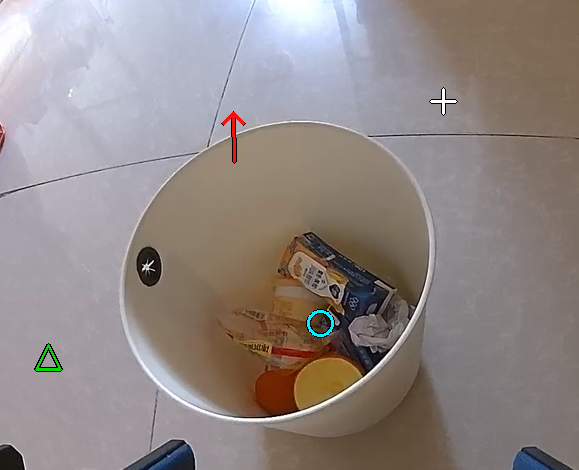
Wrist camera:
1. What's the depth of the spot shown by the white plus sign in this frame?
0.668 m
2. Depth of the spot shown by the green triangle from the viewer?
0.657 m
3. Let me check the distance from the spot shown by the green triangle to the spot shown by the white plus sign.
0.677 m
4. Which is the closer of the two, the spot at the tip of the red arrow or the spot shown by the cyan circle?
the spot shown by the cyan circle
